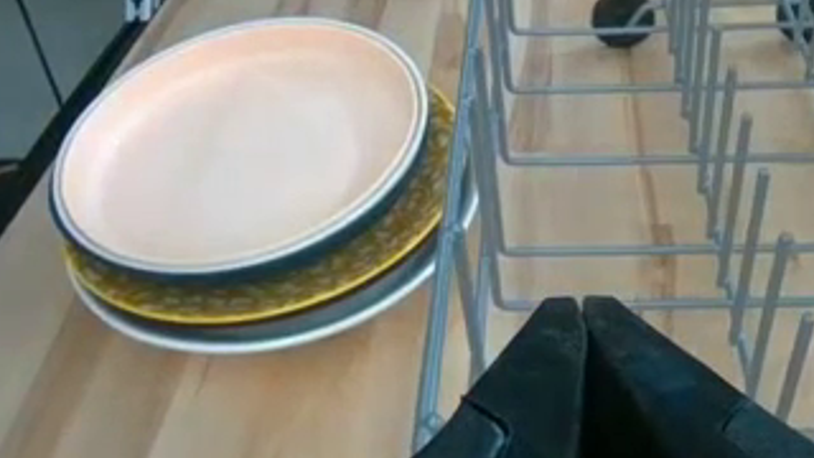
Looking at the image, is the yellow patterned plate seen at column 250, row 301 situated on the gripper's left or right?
Left, as far as I can tell.
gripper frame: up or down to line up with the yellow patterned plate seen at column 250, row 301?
It's down.
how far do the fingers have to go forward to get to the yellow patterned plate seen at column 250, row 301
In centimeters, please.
That'd be 23.6 cm.
